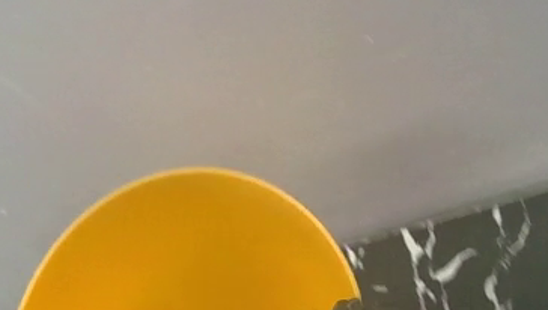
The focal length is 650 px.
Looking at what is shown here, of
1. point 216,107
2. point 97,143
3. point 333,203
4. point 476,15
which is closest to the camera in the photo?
point 476,15

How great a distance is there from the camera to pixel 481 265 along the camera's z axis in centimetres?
27.1

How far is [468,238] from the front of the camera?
280mm

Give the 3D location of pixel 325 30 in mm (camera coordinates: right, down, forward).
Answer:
(17, -38, 205)

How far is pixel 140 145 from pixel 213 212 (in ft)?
0.372

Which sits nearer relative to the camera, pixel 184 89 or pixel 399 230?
pixel 184 89

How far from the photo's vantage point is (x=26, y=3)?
0.204 m

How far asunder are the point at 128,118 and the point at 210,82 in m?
0.039

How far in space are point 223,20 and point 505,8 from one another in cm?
8.4

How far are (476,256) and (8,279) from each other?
0.275m

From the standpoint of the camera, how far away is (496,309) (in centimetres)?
25.8

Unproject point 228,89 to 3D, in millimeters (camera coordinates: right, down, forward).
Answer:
(-15, -22, 234)

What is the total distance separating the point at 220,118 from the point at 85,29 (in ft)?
0.188

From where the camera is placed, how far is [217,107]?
0.244 metres

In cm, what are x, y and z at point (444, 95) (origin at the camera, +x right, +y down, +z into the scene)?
(6.1, -2.1, 22.9)

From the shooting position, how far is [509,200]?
0.894ft

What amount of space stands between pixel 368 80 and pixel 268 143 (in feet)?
0.178

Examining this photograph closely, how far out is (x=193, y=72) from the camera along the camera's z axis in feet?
0.746

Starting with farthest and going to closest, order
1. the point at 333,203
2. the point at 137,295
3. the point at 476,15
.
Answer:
the point at 333,203 > the point at 476,15 > the point at 137,295

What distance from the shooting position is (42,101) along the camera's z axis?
0.804 ft

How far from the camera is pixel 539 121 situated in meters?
0.237

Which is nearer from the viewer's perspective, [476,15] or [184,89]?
[476,15]

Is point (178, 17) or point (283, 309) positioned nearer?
point (283, 309)
